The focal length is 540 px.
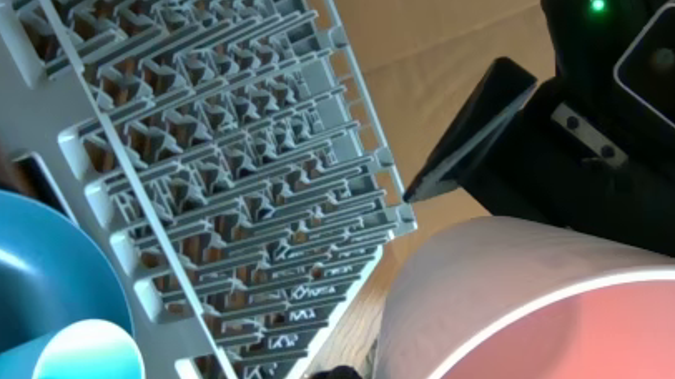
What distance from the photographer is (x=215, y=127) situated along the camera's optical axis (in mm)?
612

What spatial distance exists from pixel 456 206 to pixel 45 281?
67.0cm

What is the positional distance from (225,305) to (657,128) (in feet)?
1.444

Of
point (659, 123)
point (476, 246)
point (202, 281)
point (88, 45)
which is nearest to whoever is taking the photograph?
point (476, 246)

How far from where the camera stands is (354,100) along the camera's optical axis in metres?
0.810

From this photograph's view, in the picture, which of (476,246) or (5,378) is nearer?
(476,246)

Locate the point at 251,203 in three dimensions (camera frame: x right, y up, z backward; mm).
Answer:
(-99, -17, -637)

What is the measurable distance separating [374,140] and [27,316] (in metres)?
0.560

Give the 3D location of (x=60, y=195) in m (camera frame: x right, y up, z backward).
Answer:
(-0.198, -0.004, -0.397)

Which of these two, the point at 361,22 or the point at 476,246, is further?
the point at 361,22

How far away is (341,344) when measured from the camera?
29.74 inches

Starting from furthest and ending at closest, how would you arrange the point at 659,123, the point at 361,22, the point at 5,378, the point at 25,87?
the point at 361,22 → the point at 25,87 → the point at 5,378 → the point at 659,123

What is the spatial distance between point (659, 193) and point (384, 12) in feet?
2.331

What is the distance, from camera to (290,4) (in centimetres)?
78.5

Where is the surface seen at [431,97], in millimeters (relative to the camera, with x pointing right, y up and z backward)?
(154, 150, -879)

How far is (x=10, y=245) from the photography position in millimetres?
376

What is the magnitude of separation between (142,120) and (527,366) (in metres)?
0.477

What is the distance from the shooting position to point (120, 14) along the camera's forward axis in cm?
52.8

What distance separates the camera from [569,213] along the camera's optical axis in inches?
9.30

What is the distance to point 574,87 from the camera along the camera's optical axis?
9.41 inches

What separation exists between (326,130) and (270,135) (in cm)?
13.1

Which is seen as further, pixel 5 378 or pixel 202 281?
pixel 202 281

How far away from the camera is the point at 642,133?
0.717 ft
